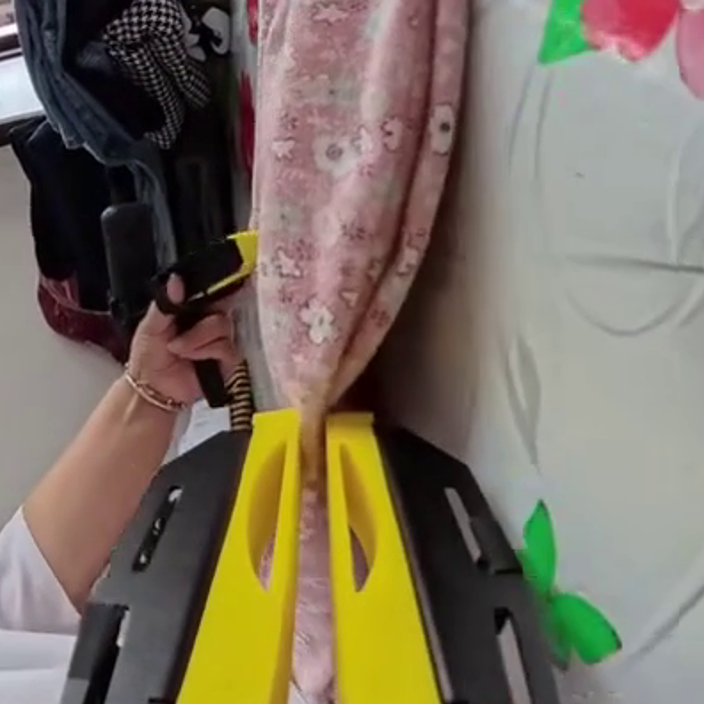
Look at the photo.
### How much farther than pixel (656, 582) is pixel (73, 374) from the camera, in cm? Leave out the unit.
153.4

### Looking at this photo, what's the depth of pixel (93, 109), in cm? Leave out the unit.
57.0

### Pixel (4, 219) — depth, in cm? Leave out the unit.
172.5

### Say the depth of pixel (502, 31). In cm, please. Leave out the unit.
9.6

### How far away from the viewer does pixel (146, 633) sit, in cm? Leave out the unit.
6.2

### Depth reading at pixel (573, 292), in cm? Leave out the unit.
9.0

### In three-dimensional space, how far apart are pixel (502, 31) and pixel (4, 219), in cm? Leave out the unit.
224.1

